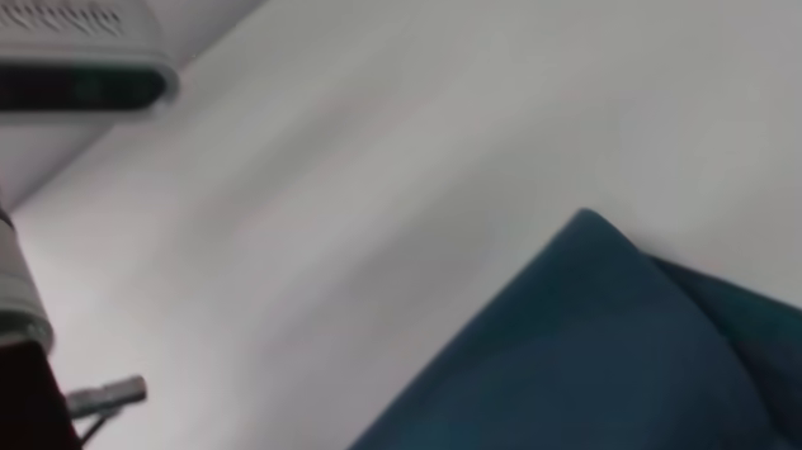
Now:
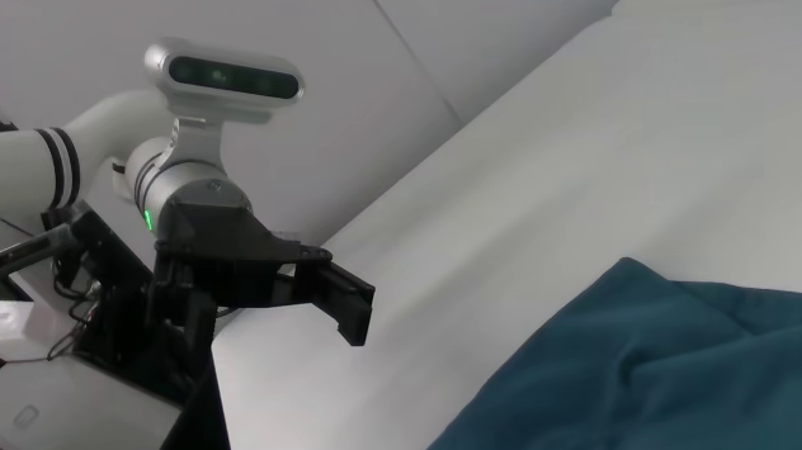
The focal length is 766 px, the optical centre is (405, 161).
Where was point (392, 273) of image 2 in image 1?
[222, 173]
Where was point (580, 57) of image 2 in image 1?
out of view
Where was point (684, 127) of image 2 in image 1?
[638, 2]
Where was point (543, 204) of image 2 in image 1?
[430, 101]
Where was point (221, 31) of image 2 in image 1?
out of view
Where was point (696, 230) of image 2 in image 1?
[656, 202]
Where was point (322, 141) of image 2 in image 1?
out of view
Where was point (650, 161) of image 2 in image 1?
[586, 55]
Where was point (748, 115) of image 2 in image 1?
out of view
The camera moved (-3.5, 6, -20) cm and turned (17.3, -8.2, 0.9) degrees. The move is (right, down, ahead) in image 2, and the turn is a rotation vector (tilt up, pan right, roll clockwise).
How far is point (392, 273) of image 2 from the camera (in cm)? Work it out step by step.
Same point in image 1: (222, 173)
Lens distortion: small
Corrected for the turn = (222, 173) rotated by (-17.3, 8.2, -0.9) degrees = (331, 412)
Shift in y = 412 - 273 = 139 px
Pixels from centre = 412 - 161 = 251 px
Depth = (focal length * move down - pixels from centre * move ahead) / shift = (766 * 6 - 251 * (-20)) / 139 = (4596 - (-5020)) / 139 = 9616 / 139 = 69.2 cm
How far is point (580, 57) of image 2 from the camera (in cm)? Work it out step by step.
Same point in image 1: out of view, so can't triangulate
Depth by eye ~ 85.2 cm
